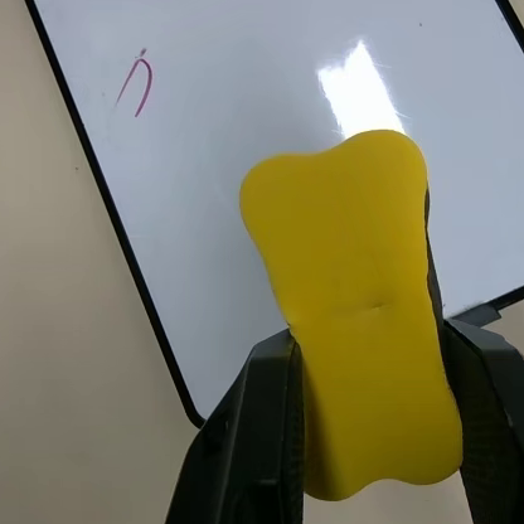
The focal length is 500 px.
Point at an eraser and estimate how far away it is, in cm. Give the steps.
Position in the image: (357, 325)
Edges: (326, 152), (385, 478)
Span in pixels = √((385 − 326)² + (478 − 152)²) = 331 px
True span ≈ 5.8 cm
Depth = focal length × true span ÷ span in pixels = 500 × 5.8 ÷ 331 = 8.8 cm
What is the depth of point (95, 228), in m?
0.23
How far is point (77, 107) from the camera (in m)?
0.23
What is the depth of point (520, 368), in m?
0.07
